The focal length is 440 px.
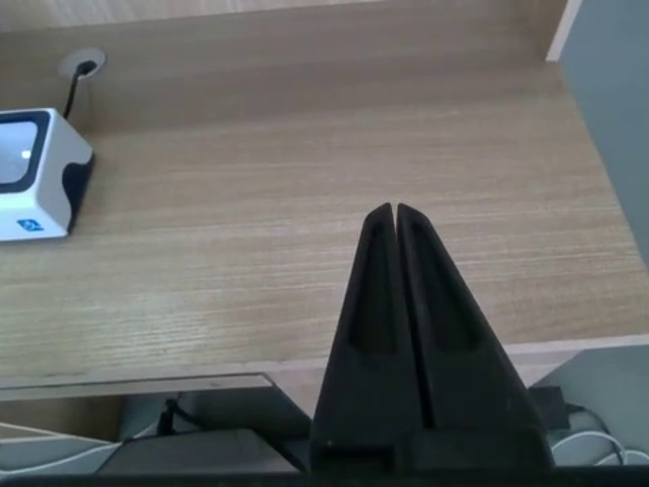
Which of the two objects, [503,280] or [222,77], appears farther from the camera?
[222,77]

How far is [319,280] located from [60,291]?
23.0 centimetres

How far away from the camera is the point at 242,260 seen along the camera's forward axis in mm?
405

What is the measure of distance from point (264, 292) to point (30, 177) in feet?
0.75

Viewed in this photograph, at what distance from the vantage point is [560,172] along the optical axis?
0.42 metres

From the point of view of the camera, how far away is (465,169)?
42.7cm

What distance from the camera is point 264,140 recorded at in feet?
1.54

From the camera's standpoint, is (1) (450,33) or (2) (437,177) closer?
(2) (437,177)

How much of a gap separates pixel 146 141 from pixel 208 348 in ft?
0.80

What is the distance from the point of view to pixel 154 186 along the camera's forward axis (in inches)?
17.85

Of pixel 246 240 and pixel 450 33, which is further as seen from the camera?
pixel 450 33

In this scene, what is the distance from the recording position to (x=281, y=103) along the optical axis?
49.2 cm

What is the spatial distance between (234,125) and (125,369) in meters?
0.26

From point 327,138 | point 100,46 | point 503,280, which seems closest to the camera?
point 503,280

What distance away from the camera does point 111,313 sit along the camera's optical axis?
15.49 inches

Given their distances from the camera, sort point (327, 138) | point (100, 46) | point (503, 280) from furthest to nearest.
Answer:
1. point (100, 46)
2. point (327, 138)
3. point (503, 280)

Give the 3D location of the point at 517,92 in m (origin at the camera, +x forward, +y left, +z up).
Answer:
(0.468, -0.210, 0.165)

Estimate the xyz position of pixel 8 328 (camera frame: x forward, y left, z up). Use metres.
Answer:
(0.396, 0.269, -0.072)

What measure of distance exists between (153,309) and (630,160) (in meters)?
1.40

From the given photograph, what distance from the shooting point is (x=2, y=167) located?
0.41m

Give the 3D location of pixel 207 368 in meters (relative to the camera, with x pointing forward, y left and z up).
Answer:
(0.369, 0.095, -0.102)

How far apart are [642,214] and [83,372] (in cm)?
135.2

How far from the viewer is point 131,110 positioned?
1.666ft
